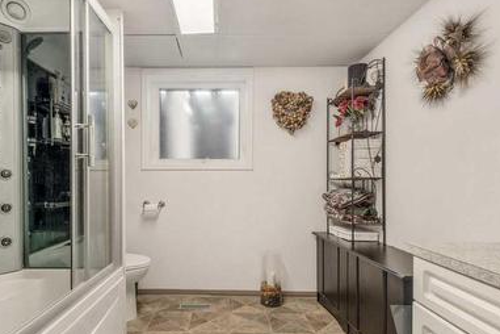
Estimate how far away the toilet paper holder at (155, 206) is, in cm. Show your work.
Opposite edges: (141, 207), (165, 207)
Physical span ~ 22.6 cm
Apparent span = 165 - 141 = 24 px
Focal length ~ 300 px
Depth = focal length * physical span / apparent span = 300 * 22.6 / 24 = 282.5 cm
